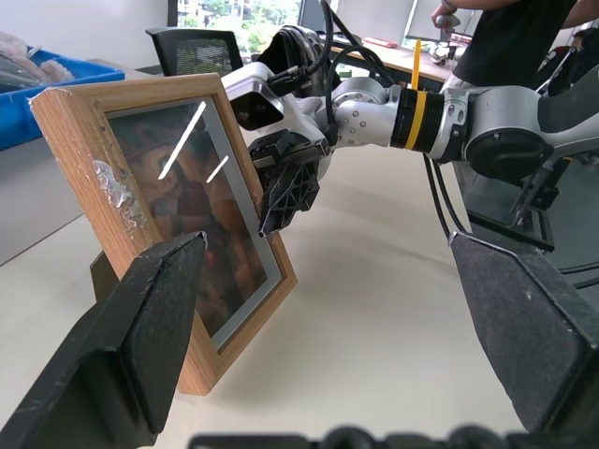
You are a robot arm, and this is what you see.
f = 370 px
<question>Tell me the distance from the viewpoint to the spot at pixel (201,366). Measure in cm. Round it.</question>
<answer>about 19cm</answer>
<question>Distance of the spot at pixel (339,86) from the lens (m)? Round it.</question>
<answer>about 0.33m</answer>
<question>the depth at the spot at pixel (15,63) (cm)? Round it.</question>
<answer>about 43cm</answer>
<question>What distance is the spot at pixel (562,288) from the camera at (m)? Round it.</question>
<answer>about 0.07m</answer>
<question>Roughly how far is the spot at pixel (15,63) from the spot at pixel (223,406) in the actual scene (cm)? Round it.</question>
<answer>about 47cm</answer>
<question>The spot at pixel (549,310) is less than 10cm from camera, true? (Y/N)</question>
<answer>Y</answer>
